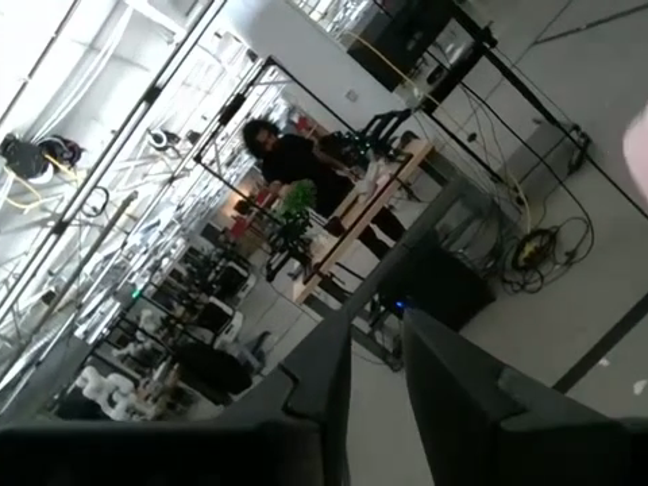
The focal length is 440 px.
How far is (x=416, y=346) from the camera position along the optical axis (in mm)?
91

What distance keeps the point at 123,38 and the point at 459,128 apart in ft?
9.578

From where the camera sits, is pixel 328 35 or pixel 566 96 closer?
pixel 566 96

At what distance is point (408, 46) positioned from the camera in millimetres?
2428

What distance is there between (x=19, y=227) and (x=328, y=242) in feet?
10.722

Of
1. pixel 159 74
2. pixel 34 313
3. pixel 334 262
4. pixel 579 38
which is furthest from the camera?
pixel 34 313

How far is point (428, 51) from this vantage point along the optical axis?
7.968 feet

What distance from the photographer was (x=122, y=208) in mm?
4282

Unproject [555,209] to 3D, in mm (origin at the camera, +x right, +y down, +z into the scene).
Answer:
(1301, -186, 2421)

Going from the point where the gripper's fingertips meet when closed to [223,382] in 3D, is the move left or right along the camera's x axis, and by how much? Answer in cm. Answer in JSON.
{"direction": "left", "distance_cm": 82.8}

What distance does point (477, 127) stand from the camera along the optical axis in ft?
9.128

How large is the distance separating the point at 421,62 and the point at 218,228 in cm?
271.0

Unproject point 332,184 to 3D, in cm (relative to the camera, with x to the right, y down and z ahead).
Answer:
(6.1, -39.4, 295.1)

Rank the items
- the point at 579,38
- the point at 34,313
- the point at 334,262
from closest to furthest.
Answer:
1. the point at 334,262
2. the point at 579,38
3. the point at 34,313

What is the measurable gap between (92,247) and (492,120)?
3.726 m

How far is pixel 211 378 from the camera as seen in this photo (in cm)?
353.7

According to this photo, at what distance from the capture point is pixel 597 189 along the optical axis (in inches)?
88.49

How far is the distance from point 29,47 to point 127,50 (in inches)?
40.11

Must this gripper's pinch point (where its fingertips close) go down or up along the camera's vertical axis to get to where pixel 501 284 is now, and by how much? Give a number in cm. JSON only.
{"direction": "down", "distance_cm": 21.0}

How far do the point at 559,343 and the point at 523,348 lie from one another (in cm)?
18.5

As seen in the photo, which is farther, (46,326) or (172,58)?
(46,326)

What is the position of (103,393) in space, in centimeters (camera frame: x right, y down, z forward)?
(-157.2, 107.4, 311.4)

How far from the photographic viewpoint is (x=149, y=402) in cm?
323.6

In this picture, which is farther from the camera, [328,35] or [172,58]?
[328,35]

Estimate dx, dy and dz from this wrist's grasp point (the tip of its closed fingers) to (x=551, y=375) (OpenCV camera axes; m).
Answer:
(0.927, 0.529, 1.660)

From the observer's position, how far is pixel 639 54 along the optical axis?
2.647 m

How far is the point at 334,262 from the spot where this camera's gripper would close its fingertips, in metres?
2.403
